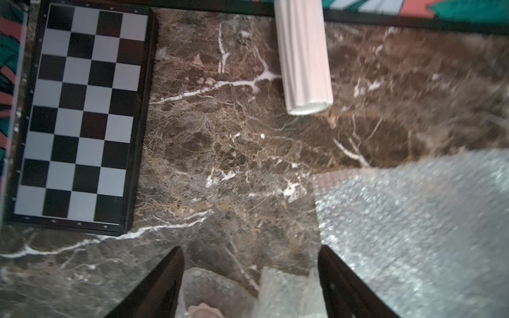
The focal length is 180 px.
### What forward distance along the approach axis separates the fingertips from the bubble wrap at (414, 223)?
4.9 inches

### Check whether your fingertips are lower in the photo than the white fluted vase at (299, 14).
yes

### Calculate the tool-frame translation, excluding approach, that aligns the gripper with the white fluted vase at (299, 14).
right: 2.4 inches; up: 5.2 inches

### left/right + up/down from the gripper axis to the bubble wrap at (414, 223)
right: 9.3 inches; down: 4.4 inches

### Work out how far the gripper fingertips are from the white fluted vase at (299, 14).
10.0 inches

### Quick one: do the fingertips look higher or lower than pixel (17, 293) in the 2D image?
higher

